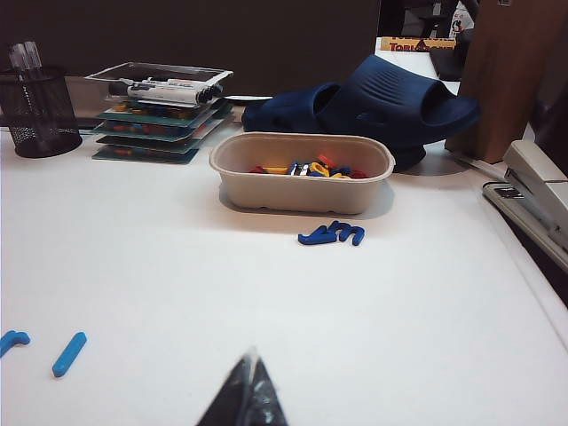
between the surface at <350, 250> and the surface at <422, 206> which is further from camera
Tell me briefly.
Looks like the surface at <422, 206>.
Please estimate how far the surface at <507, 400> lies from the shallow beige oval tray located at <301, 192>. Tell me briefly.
Around 23.5 cm.
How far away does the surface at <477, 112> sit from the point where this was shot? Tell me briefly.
The surface at <477, 112> sits about 46.8 cm away.
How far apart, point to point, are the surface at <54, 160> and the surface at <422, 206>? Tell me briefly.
approx 46.0 cm
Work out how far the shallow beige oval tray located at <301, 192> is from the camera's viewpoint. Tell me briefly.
Estimated at 39.7 cm.
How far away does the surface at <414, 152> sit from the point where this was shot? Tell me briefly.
Maybe 49.0 cm.
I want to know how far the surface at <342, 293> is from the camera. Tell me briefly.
About 32.0 cm from the camera.
